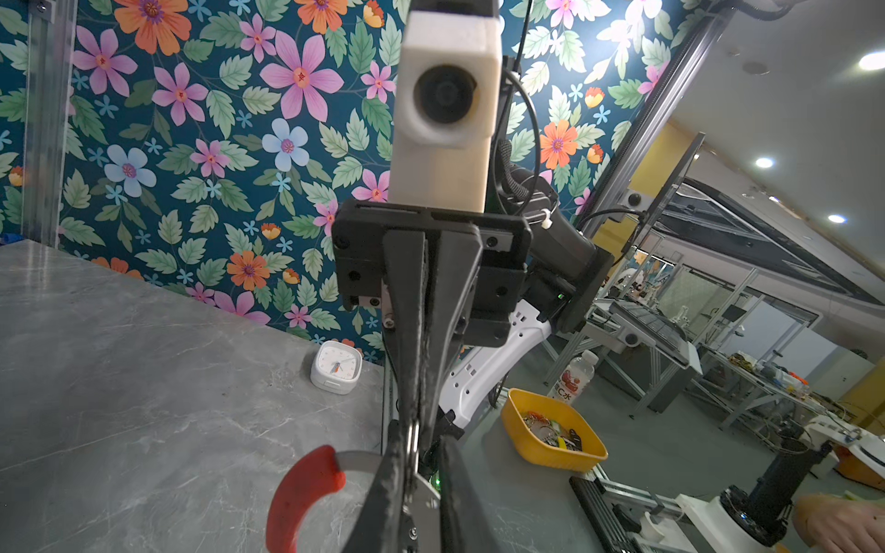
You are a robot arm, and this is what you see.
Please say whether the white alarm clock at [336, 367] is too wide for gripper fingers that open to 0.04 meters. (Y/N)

Y

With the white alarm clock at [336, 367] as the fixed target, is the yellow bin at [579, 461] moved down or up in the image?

up

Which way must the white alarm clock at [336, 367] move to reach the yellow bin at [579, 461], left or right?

right

